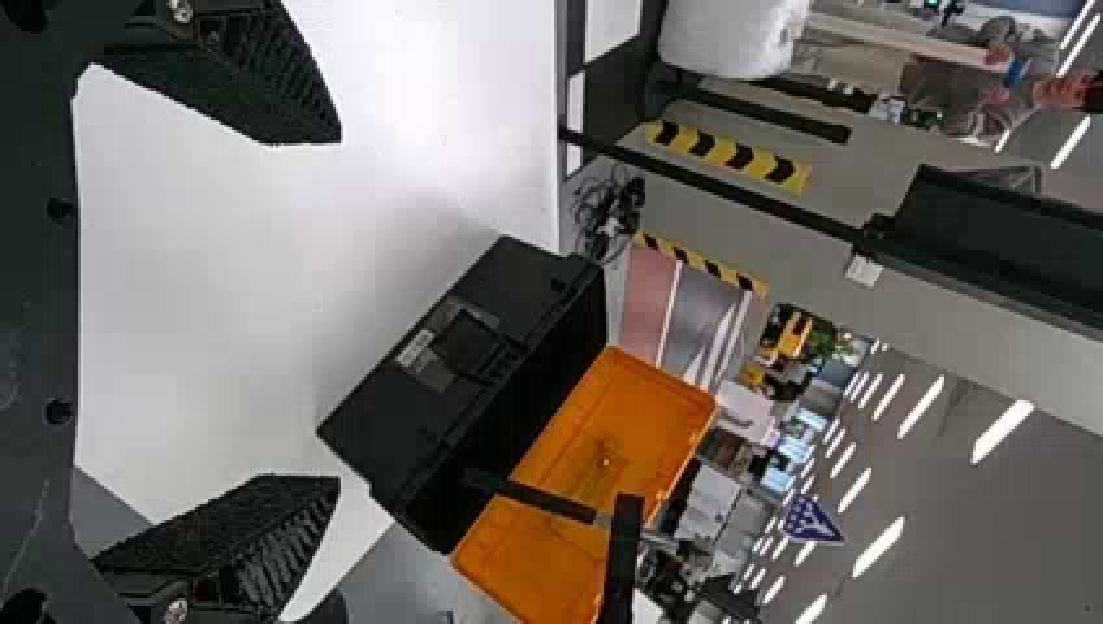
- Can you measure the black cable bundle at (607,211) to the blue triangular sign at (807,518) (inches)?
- 148.4 inches
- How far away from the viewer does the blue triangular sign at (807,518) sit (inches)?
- 195.1 inches
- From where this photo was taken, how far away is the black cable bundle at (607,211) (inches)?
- 108.6 inches
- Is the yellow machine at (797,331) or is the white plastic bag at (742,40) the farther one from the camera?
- the yellow machine
